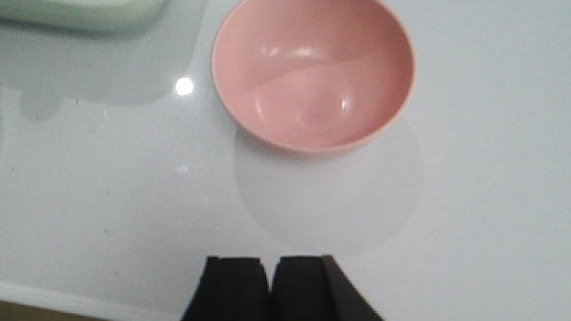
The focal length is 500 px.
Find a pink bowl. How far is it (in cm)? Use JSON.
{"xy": [312, 60], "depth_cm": 38.4}
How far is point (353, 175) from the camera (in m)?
0.365
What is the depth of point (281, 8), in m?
0.362
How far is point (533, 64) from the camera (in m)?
0.406
